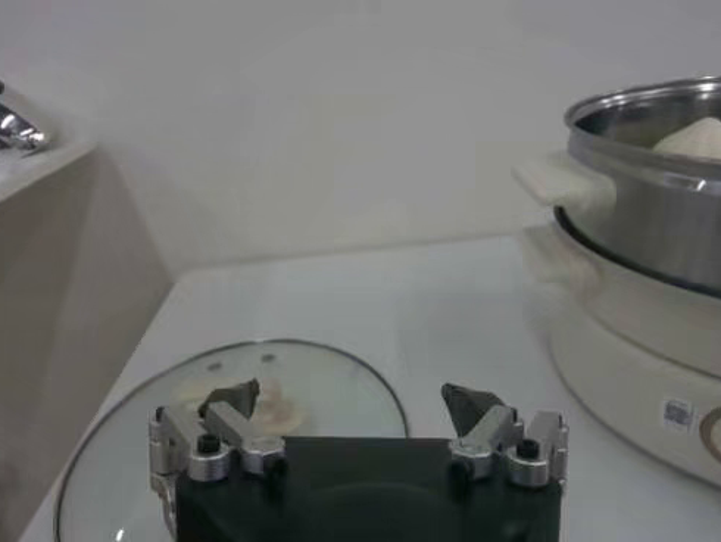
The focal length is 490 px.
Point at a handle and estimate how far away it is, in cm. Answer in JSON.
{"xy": [561, 183], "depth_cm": 31.2}
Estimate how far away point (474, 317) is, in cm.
52.3
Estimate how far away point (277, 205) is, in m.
0.680
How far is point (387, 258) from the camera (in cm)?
66.6
